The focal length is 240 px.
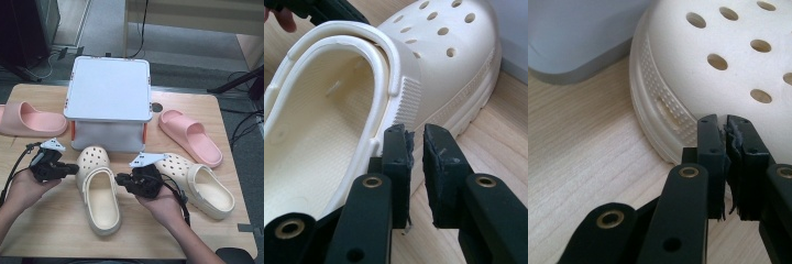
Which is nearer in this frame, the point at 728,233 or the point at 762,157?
the point at 762,157

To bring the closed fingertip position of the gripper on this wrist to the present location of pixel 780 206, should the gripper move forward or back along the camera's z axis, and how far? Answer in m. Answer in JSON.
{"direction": "back", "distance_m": 0.056}

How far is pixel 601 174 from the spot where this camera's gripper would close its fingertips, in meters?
0.07

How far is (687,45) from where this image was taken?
0.10m

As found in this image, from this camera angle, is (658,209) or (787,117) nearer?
(658,209)

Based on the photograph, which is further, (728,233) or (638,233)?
(728,233)

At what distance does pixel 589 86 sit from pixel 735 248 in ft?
0.44

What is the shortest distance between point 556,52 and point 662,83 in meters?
0.09

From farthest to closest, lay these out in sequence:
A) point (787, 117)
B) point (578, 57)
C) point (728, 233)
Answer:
point (578, 57), point (728, 233), point (787, 117)

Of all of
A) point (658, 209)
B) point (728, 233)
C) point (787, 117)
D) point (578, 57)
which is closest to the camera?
point (658, 209)

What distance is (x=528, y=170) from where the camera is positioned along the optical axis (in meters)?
0.14

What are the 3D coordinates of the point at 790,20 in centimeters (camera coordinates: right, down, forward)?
(6.3, -5.5, 10.8)

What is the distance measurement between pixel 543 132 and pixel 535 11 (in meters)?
0.08

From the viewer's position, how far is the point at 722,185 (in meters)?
0.07

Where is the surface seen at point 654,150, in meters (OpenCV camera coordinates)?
(-0.003, 0.011, 0.150)

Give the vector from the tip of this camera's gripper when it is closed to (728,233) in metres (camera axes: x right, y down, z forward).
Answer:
(0.012, 0.052, 0.025)

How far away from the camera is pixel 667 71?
0.330ft

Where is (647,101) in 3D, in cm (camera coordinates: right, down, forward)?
(-0.5, -1.4, 11.5)

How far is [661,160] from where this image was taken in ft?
0.49

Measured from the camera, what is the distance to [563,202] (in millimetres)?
137

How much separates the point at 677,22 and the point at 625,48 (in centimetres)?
7.4

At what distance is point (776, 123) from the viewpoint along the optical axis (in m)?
0.09

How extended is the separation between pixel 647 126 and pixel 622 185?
1.53 inches

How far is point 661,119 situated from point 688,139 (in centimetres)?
1.6

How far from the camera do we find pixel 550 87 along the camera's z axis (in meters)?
0.16

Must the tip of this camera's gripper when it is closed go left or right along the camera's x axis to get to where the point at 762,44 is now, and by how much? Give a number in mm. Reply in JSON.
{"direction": "right", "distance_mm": 19}

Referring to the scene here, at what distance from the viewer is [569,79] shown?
15.8cm
